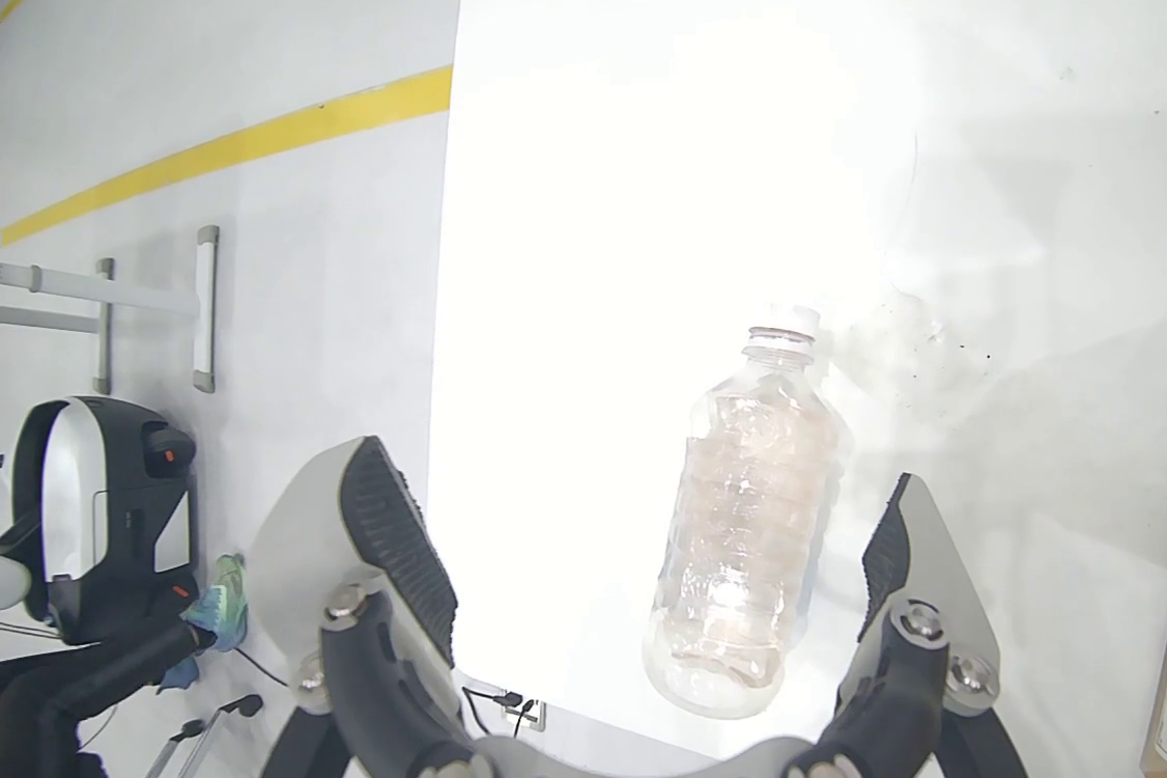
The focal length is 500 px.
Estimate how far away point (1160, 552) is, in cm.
19.9
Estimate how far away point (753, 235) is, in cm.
25.5
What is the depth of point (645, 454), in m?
0.282
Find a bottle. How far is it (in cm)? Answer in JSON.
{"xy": [762, 440], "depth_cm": 21.0}
